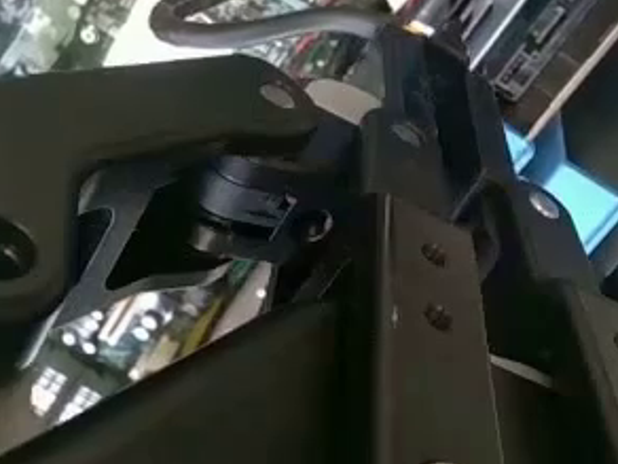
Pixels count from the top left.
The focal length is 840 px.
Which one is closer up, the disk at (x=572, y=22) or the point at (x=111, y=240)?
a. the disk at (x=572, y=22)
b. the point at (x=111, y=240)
b
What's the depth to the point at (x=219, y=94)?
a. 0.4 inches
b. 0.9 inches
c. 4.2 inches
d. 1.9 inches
c
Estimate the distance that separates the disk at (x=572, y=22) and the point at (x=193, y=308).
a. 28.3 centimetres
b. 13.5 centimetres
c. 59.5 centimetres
a
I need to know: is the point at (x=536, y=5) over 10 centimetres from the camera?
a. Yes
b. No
a
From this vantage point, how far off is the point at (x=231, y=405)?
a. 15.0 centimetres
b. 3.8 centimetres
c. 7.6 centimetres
c
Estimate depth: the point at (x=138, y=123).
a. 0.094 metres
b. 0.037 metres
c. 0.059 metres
a
